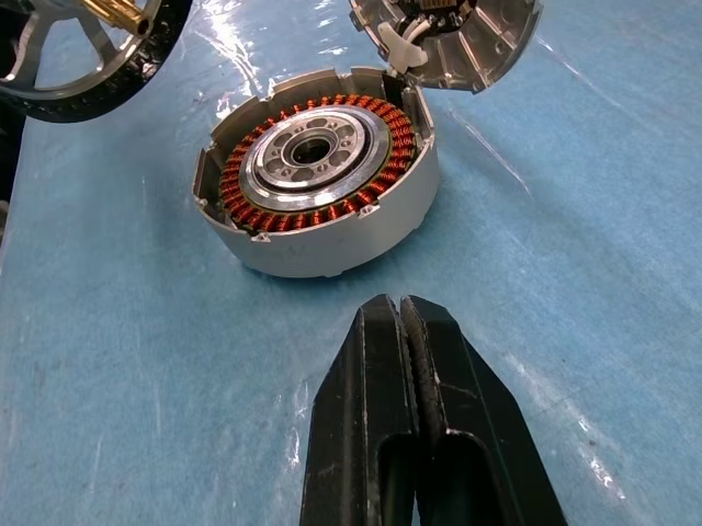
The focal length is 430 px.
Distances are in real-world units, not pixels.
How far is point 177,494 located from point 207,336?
57mm

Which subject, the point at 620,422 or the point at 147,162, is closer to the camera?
the point at 620,422

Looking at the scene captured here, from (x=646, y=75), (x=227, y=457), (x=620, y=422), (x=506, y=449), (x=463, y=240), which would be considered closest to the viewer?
(x=506, y=449)

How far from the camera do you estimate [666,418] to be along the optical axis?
4.78 inches

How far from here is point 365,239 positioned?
0.482 ft

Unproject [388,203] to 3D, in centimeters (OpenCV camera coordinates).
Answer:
(1.4, -2.0, 14.3)

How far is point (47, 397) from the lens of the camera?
0.175 metres

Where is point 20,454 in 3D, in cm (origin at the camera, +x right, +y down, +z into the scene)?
(-12.4, 7.2, 16.3)

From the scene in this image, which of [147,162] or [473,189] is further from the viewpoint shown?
[147,162]

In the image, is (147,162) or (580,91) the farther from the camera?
(147,162)

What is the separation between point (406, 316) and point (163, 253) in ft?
0.523

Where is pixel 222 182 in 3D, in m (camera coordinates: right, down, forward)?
(-0.052, -0.034, 0.180)

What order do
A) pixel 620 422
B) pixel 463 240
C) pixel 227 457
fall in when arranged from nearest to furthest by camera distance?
pixel 620 422, pixel 227 457, pixel 463 240

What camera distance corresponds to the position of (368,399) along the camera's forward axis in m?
0.064

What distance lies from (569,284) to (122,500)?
169mm

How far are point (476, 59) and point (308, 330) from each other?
111 millimetres

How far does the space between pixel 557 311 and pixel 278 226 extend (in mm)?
100

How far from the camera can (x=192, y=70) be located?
31.7cm

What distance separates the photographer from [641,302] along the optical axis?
142 millimetres

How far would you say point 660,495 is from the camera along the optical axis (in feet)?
0.368

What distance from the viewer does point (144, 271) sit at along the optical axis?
0.205 m

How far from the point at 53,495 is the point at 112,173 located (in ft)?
0.590

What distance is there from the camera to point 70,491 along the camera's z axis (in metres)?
0.150
